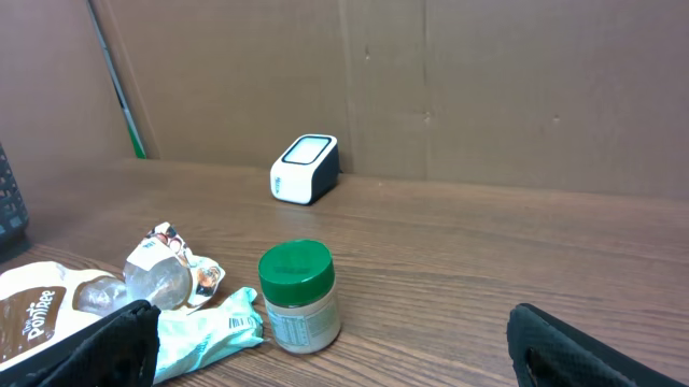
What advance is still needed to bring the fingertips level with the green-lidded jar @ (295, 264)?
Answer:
Looks like 17.8 centimeters.
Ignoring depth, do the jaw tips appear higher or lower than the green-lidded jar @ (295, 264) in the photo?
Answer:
The jaw tips are lower in the photo.
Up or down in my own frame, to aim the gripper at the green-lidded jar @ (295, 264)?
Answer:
The gripper should go down.
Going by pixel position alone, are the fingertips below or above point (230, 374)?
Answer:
In the picture, the fingertips are above point (230, 374).
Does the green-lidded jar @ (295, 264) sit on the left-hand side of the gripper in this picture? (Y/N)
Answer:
Y
